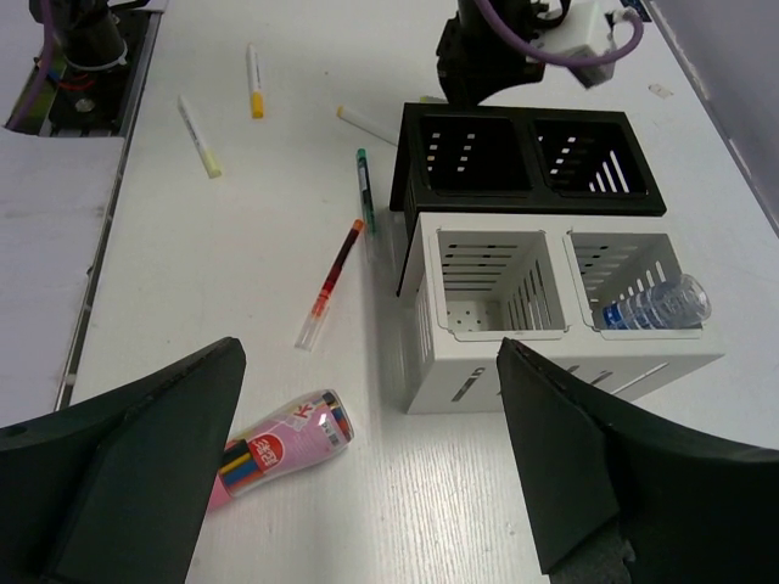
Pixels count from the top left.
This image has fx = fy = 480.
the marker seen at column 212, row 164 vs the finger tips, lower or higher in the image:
higher
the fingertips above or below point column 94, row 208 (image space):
below
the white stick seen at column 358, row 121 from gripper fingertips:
45 cm
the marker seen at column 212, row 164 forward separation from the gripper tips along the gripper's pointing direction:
33 cm
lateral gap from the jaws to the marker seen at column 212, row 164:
18 cm left
